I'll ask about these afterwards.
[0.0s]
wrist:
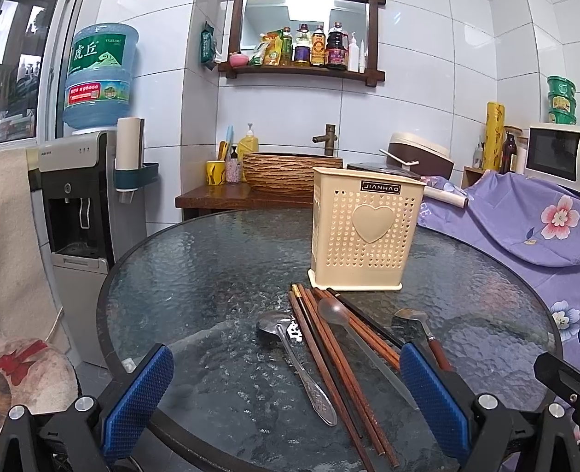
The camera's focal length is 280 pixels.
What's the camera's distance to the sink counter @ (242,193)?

Its depth is about 1.014 m.

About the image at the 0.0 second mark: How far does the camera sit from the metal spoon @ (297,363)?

It's 0.236 m away.

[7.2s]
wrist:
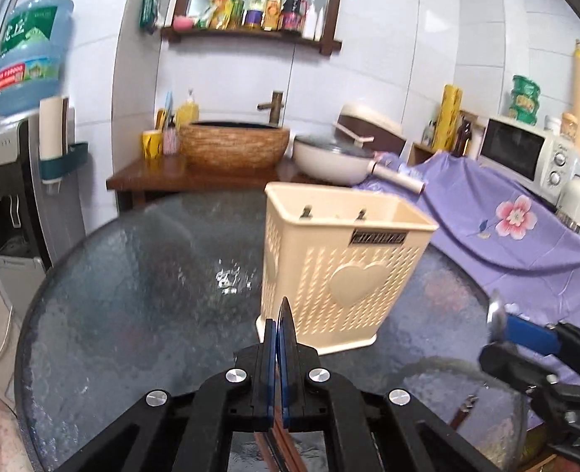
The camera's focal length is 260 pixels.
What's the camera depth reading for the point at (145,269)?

0.319 m or so.

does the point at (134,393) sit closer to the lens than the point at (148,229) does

Yep

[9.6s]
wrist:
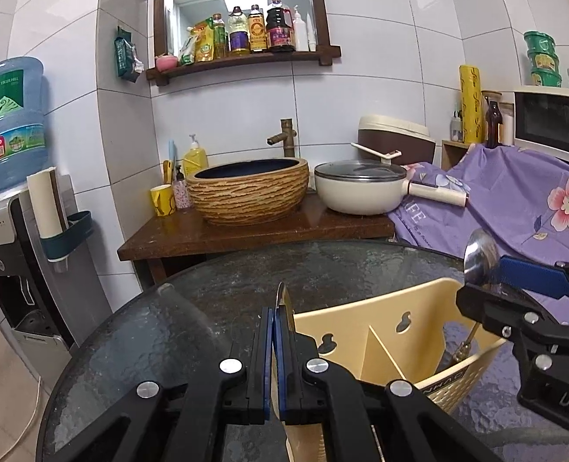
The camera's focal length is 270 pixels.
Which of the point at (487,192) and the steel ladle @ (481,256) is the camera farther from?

Looks like the point at (487,192).

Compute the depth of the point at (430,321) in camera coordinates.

It's roughly 0.173 m from the lens.

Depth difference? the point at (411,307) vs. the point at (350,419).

Around 0.114 m deeper.

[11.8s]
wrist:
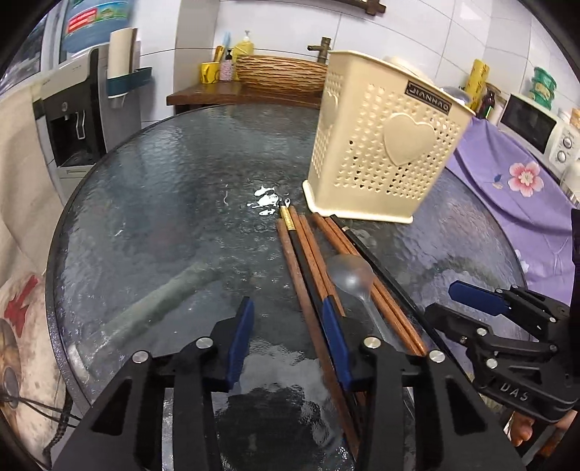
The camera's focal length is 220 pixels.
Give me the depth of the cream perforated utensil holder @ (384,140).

I'd say 0.158 m.

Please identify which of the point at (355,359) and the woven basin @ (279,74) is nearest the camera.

The point at (355,359) is closest.

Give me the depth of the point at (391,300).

Somewhere near 0.157 m.

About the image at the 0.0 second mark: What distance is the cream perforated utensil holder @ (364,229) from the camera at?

About 0.343 m from the camera.

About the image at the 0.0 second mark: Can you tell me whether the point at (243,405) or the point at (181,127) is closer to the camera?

the point at (243,405)

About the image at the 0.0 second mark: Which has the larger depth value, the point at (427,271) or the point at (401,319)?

The point at (427,271), I'd say.

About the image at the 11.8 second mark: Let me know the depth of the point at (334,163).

I'd say 0.176 m.

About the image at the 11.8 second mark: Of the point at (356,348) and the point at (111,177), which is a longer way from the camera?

The point at (111,177), I'd say.

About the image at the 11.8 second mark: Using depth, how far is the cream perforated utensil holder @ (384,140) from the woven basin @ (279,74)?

They're about 0.622 m apart.

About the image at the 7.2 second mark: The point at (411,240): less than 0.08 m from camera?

Nope

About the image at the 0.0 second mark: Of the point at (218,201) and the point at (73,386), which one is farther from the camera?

It's the point at (218,201).

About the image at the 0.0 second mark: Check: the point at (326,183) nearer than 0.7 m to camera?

Yep

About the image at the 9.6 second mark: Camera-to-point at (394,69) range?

Estimated at 0.936 m.

